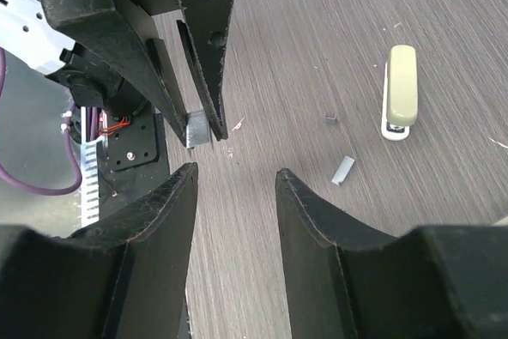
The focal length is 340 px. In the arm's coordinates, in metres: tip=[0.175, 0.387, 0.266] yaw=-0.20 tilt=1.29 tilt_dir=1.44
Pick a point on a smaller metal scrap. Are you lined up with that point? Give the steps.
Smaller metal scrap: pixel (346, 166)
Where the gripper would land if lowered vertically: (286, 237)
Gap right in the picture: about 0.071 m
Gap up in the picture: about 0.075 m
Picture right, in the arm's axes = (cos(yaw), sin(yaw)) = (cos(-0.20), sin(-0.20)) = (0.980, -0.199)
Picture up, in the arm's axes = (-sin(yaw), cos(yaw)) = (0.199, 0.980)
Move = gap right * picture right + gap up * picture up = 0.071 * (0.980, -0.199) + 0.075 * (0.199, 0.980) = (0.085, 0.059) m
Target = tip + move = (0.175, 0.387) + (0.085, 0.059) = (0.260, 0.446) m
Distance to move = sqrt(0.085^2 + 0.059^2) = 0.103 m
Lined up (within 0.02 m)? 0.103 >= 0.02, so no
